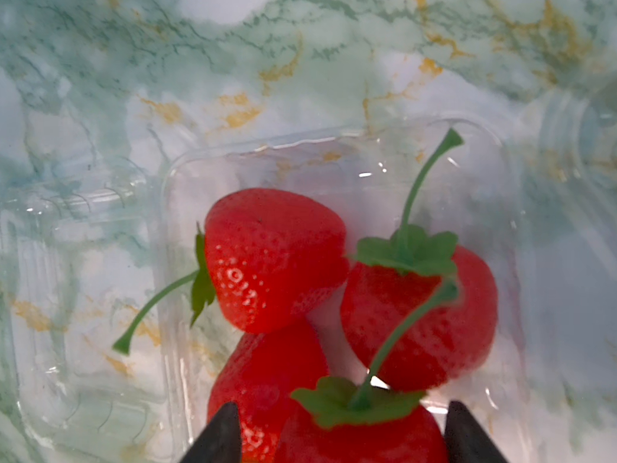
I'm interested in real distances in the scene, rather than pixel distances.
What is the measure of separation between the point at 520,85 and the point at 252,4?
90 mm

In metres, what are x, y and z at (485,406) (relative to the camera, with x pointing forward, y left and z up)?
(0.119, -0.053, -0.048)

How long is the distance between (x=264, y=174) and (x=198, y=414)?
0.090 meters

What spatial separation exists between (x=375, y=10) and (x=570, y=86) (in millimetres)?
59

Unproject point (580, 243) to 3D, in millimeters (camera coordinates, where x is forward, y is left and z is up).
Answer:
(105, -74, -3)

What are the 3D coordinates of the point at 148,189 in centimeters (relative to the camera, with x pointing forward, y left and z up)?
(15.8, 6.2, 1.6)

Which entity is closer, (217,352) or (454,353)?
(454,353)

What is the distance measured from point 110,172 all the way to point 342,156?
9.8 centimetres

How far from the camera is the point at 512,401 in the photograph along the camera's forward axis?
116 millimetres

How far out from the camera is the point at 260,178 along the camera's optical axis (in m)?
0.138

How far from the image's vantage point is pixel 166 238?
0.157 metres

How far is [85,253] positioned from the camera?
6.81 inches

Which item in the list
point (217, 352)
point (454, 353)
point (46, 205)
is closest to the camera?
point (454, 353)

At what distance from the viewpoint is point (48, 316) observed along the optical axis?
0.606 feet

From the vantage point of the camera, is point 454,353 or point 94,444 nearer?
point 454,353

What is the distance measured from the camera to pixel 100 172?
0.544ft

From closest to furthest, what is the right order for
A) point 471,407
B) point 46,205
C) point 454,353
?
point 454,353 < point 471,407 < point 46,205

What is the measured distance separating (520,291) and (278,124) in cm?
8.9

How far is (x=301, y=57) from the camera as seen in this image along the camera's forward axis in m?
0.128

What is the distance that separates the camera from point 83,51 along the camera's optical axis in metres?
0.163

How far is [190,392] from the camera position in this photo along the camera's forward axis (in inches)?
6.29

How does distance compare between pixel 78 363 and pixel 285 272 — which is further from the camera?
pixel 78 363

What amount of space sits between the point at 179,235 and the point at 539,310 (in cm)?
12.4
